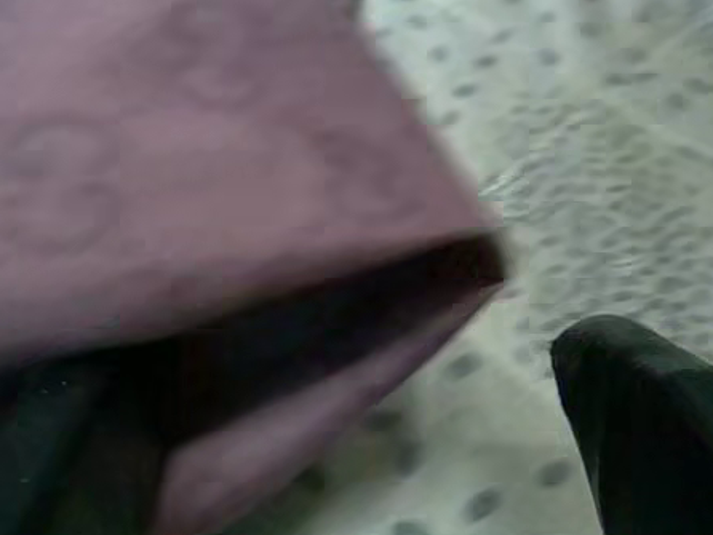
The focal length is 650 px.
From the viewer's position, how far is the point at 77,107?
82mm

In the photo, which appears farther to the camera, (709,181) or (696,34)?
(696,34)

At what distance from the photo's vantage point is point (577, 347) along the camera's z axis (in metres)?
0.09

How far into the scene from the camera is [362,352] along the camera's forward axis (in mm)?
93

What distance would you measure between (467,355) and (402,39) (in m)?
0.11

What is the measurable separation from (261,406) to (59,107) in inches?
1.85

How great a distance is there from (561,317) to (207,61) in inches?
4.09

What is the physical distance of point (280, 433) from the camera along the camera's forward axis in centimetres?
8.9

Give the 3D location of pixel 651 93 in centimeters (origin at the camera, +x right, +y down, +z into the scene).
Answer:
(8.9, -5.2, 20.4)

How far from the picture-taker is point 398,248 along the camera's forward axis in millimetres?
77

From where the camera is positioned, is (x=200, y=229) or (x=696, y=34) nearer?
(x=200, y=229)

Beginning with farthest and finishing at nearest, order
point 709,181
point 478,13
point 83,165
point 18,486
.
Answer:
point 478,13, point 709,181, point 83,165, point 18,486

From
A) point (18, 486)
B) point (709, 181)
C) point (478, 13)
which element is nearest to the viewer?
point (18, 486)

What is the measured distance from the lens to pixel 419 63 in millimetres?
205

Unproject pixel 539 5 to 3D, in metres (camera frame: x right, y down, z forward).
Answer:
(0.061, -0.087, 0.224)

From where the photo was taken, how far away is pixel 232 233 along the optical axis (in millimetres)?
73

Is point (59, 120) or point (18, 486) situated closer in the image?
point (18, 486)

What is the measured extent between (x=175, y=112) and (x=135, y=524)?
0.05 metres

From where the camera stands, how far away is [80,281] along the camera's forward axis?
68mm

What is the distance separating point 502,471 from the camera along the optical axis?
0.14 meters

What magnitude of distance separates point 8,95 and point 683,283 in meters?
0.15

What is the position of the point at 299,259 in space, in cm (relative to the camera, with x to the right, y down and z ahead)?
(-0.6, -0.1, 7.2)

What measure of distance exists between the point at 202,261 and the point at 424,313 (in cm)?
3.5
